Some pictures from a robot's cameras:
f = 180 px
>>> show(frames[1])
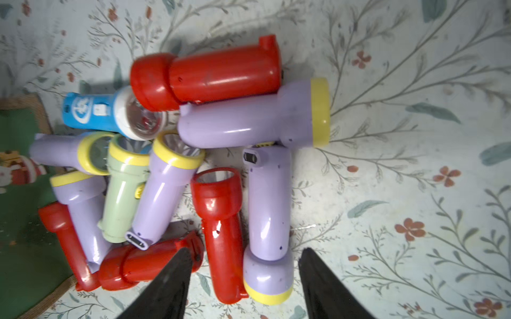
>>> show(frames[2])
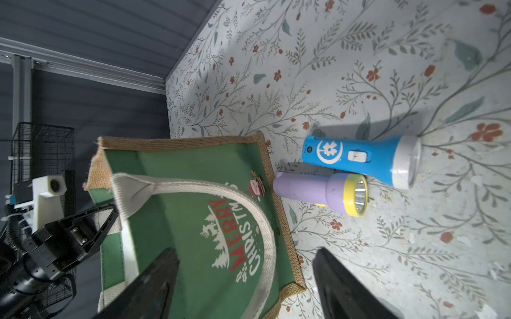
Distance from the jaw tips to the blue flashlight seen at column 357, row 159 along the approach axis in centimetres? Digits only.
10.6
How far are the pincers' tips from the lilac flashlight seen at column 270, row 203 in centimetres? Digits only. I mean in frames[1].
5.2
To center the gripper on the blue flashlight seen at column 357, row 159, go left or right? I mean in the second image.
right
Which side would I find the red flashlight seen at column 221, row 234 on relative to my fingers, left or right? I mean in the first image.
left
